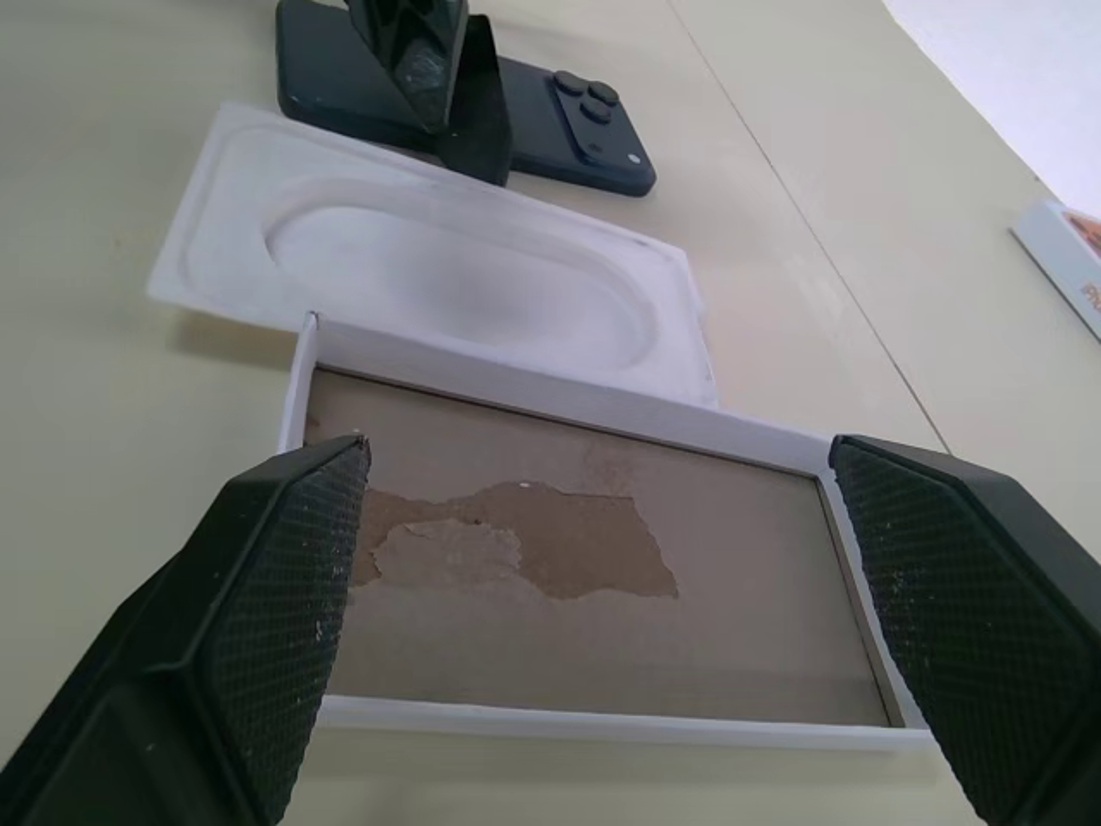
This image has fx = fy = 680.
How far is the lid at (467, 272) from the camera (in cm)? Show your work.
Physical size ≈ 18.4 cm
Edge pixels: (185, 199), (701, 334)
Apparent size = √((701 - 185)² + (334 - 199)²) = 533 px
Distance from the camera = focal length · physical size / apparent size = 680 · 18.4 / 533 = 23.5 cm
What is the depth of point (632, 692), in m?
0.175
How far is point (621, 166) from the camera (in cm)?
31.3
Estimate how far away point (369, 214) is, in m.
0.237
